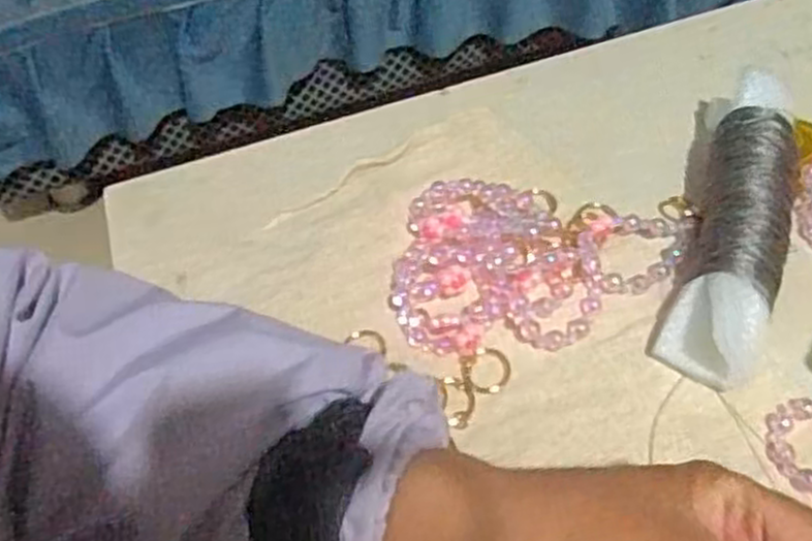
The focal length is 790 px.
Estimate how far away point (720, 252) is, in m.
0.386
